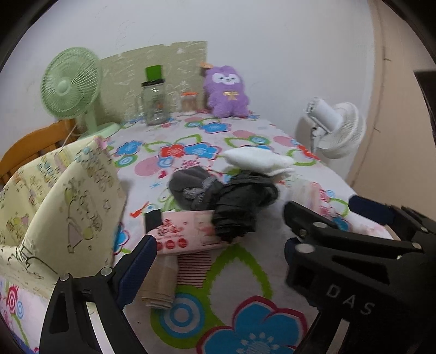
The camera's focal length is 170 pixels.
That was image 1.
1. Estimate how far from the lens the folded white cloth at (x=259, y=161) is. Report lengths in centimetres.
17.9cm
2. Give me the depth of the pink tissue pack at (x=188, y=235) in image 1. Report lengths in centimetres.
14.1cm
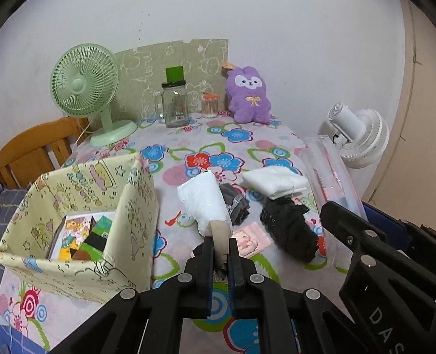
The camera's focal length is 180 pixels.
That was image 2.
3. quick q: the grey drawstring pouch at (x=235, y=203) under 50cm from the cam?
yes
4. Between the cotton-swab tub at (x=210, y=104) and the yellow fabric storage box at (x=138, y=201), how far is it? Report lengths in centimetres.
47.9cm
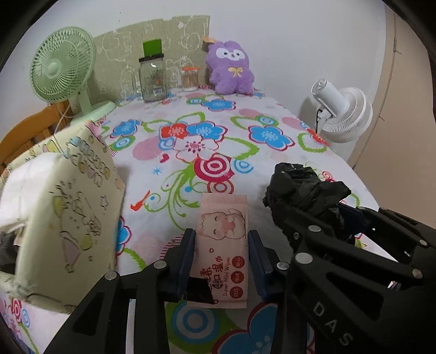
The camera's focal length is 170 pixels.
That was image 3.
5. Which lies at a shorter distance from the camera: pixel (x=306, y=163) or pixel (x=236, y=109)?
pixel (x=306, y=163)
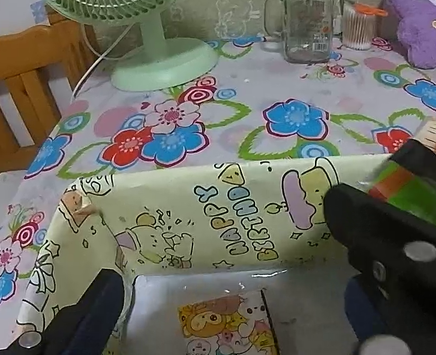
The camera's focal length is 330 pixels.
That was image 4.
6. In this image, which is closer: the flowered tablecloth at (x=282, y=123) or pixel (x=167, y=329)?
pixel (x=167, y=329)
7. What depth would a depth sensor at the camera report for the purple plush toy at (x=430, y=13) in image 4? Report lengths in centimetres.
40.2cm
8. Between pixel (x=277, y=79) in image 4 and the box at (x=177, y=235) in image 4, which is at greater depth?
pixel (x=277, y=79) in image 4
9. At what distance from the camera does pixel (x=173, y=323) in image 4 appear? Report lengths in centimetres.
19.4cm
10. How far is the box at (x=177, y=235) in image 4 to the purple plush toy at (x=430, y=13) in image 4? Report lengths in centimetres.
52.9cm
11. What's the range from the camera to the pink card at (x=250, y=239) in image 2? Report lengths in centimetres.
22.0cm
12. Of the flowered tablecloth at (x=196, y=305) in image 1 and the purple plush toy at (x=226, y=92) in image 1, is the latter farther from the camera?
yes
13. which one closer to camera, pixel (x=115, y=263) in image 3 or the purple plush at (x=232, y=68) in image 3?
pixel (x=115, y=263) in image 3
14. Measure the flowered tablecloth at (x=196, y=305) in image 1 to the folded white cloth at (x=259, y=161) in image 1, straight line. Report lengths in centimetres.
15.4cm
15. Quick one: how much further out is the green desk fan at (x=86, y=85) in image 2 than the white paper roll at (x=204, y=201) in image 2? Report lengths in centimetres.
19.7cm
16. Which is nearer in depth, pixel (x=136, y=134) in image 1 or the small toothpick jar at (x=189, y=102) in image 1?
pixel (x=136, y=134) in image 1
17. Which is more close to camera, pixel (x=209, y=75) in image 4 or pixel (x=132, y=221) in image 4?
pixel (x=132, y=221) in image 4
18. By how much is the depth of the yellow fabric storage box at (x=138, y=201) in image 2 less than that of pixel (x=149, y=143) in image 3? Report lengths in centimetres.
7.6cm
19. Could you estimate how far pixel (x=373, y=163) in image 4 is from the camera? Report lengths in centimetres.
15.5cm
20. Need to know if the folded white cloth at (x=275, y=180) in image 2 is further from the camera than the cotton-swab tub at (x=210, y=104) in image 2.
no
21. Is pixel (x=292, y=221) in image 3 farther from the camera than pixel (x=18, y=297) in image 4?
no
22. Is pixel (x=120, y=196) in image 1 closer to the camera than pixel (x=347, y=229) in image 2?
no
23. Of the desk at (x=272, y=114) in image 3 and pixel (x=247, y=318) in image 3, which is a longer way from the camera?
the desk at (x=272, y=114) in image 3
